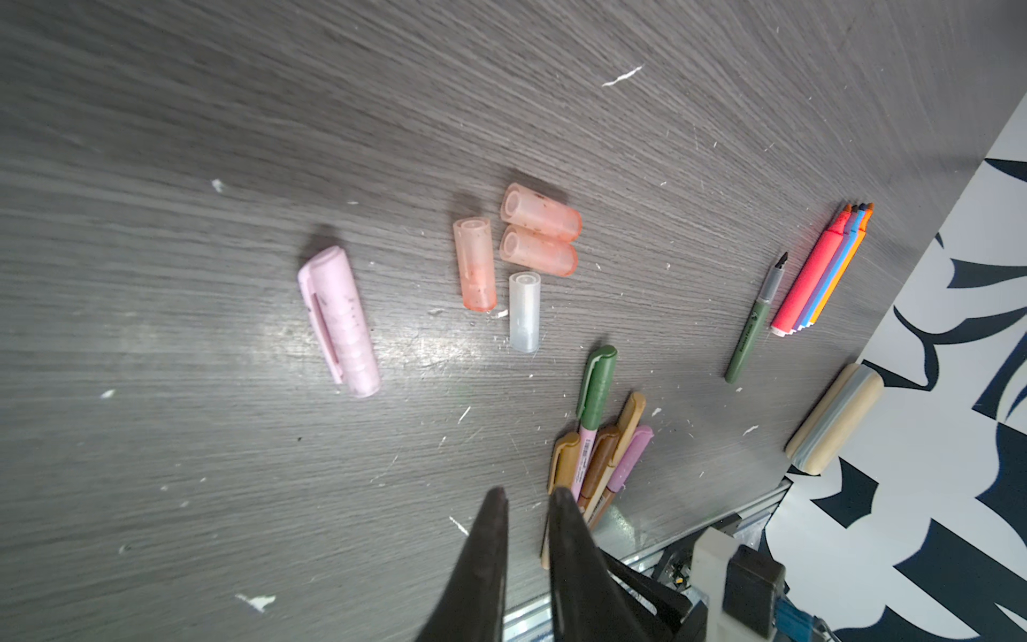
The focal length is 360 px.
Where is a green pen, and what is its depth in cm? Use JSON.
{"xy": [761, 308], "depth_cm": 31.4}
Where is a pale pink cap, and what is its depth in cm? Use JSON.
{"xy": [529, 210], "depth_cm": 15.2}
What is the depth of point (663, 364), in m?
0.284
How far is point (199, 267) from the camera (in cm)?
11.4
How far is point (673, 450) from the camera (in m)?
0.359
